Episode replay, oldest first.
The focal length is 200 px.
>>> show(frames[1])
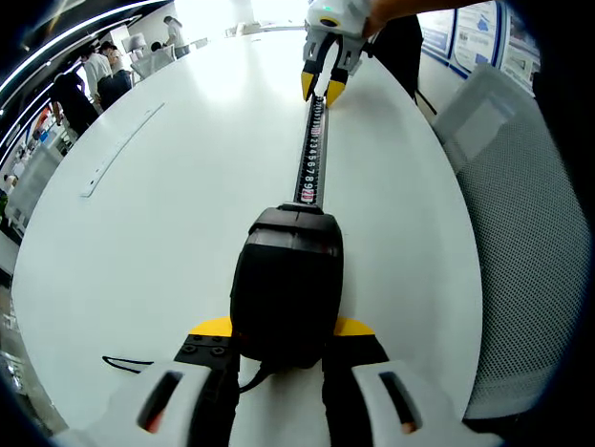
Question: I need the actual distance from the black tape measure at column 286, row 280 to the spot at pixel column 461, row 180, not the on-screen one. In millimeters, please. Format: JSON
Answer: {"result_mm": 280}

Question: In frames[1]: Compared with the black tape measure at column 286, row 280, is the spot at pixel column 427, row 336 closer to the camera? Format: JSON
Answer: {"result": false}

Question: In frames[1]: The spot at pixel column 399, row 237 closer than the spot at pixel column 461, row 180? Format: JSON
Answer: {"result": true}

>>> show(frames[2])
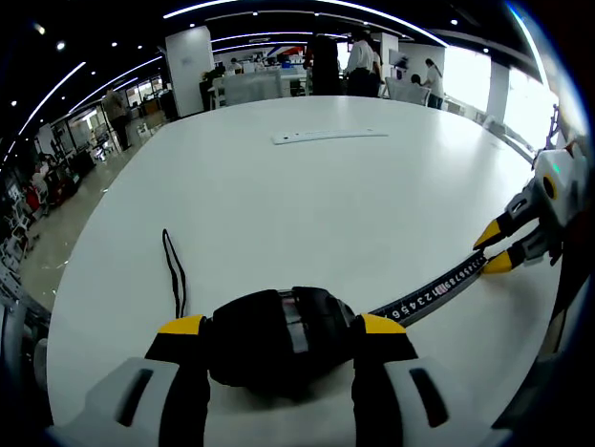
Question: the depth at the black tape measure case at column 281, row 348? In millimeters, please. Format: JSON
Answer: {"result_mm": 72}

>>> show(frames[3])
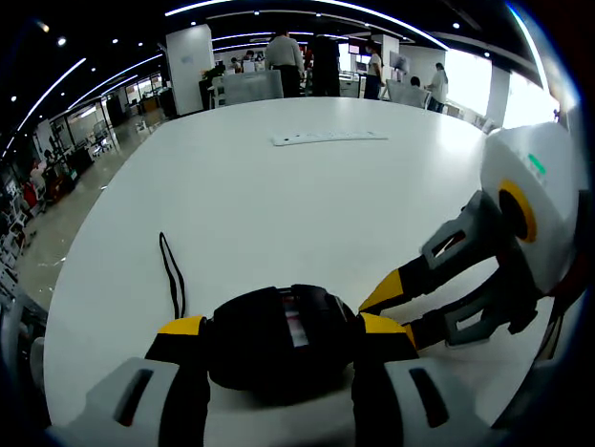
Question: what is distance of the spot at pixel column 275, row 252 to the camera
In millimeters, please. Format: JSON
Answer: {"result_mm": 207}

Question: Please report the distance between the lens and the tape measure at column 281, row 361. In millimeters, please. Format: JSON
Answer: {"result_mm": 77}

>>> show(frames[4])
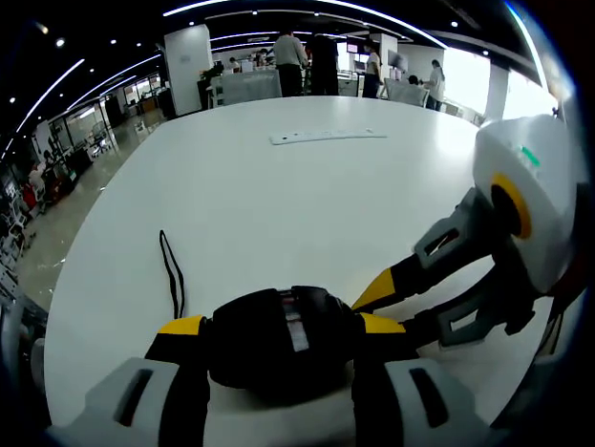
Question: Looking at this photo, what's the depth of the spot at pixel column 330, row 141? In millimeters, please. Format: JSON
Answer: {"result_mm": 410}

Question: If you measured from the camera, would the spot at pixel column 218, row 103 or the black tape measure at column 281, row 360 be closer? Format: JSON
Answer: {"result": "black tape measure at column 281, row 360"}

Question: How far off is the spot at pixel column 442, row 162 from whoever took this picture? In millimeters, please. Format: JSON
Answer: {"result_mm": 380}

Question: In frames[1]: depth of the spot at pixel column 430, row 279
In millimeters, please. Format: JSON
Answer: {"result_mm": 146}

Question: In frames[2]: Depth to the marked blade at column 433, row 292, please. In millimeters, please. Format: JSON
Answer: {"result_mm": 160}

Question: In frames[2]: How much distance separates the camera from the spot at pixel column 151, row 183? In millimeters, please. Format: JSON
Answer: {"result_mm": 325}

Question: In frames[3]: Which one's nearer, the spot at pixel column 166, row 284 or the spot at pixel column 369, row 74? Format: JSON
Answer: {"result": "spot at pixel column 166, row 284"}

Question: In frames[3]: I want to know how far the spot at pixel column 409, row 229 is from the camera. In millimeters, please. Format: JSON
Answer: {"result_mm": 227}

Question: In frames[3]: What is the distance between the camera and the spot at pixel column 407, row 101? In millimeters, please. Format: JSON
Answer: {"result_mm": 1602}

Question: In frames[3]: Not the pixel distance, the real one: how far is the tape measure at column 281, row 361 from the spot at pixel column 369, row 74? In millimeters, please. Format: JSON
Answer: {"result_mm": 3050}

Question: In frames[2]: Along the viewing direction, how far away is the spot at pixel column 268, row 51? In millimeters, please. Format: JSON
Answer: {"result_mm": 4188}

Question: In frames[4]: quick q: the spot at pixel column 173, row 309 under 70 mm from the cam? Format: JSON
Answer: {"result": false}

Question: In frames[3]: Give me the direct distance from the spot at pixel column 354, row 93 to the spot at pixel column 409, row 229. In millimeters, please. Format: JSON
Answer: {"result_mm": 2953}

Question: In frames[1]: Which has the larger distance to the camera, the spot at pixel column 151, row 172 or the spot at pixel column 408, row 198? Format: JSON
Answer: {"result": "spot at pixel column 151, row 172"}

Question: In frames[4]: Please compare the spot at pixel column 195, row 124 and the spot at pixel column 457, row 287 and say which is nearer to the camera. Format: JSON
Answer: {"result": "spot at pixel column 457, row 287"}

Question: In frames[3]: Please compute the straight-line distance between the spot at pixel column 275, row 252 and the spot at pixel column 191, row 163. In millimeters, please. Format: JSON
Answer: {"result_mm": 294}

